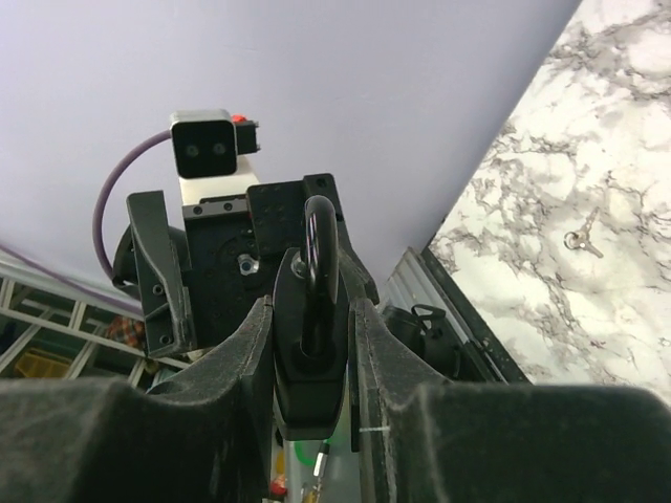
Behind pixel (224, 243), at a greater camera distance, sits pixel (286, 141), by 40 cm.
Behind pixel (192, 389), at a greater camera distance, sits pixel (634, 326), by 28 cm.
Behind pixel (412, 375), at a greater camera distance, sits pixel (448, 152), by 63 cm.
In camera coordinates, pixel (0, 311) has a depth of 213 cm.
